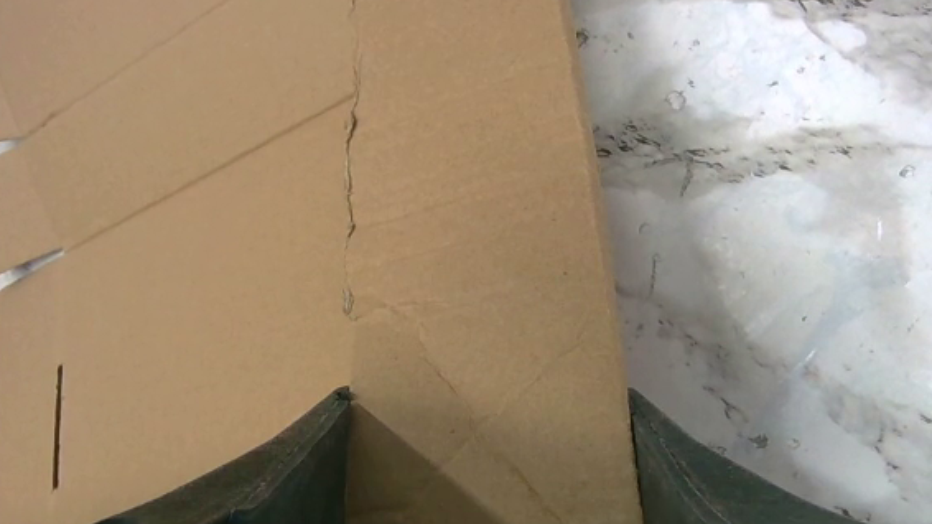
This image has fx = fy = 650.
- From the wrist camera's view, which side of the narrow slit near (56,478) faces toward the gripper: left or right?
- right
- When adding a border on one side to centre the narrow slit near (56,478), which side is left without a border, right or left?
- right
